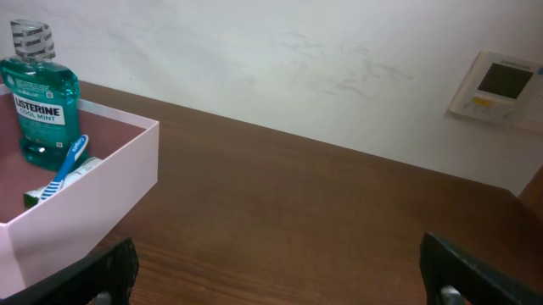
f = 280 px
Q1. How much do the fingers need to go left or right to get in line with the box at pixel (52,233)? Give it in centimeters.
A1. 17 cm to the left

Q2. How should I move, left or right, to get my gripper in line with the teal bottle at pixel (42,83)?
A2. left

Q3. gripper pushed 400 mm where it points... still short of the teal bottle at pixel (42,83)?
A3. no

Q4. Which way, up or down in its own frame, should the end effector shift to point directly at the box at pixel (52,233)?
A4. down

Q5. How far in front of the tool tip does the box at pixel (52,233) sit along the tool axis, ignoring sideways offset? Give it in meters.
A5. roughly 0.10 m

